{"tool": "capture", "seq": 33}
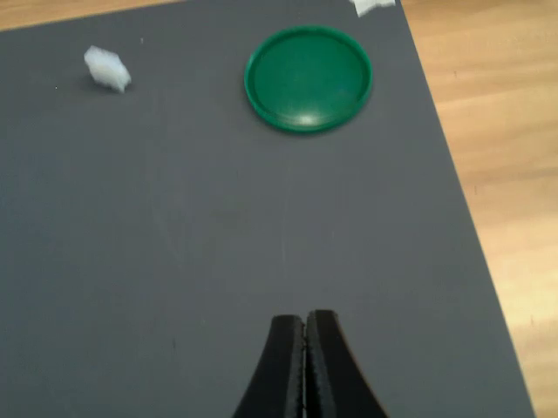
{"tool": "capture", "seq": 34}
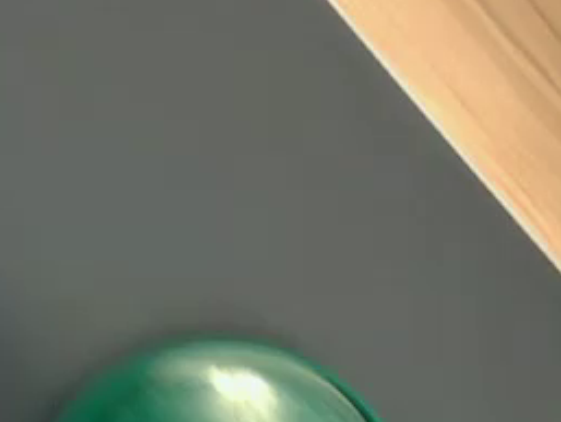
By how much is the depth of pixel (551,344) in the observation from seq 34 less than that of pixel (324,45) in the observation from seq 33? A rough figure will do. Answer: 7 centimetres
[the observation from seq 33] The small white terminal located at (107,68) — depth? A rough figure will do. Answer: 37 centimetres
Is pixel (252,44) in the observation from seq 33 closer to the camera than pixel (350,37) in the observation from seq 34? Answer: no
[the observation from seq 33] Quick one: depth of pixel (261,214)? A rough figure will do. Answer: 33 centimetres
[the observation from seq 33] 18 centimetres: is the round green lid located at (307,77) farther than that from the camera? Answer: yes
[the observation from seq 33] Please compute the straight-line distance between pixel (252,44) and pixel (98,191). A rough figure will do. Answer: 15 centimetres
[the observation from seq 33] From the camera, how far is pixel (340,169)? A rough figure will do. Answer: 34 centimetres
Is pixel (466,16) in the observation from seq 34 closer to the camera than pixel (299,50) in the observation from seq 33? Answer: yes
